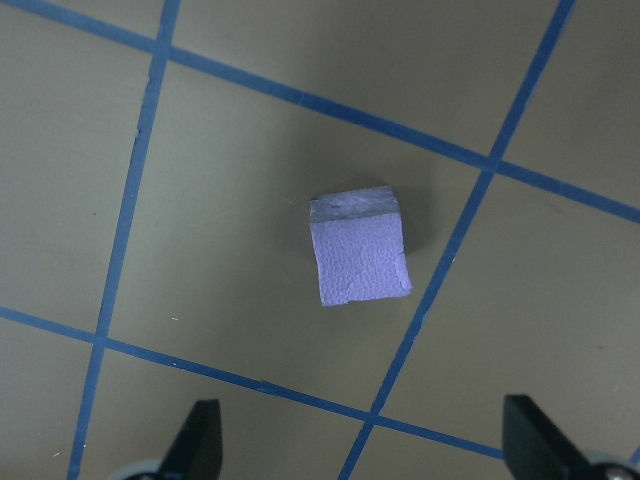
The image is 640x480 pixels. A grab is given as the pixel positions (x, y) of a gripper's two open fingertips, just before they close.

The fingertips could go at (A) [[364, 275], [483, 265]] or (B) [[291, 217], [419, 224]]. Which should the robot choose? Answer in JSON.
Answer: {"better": "B", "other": "finger_hits_object"}

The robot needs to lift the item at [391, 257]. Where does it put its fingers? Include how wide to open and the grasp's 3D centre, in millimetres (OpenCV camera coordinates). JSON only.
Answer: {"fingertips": [[301, 251], [416, 236]], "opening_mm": 77, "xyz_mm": [22, 5, 310]}

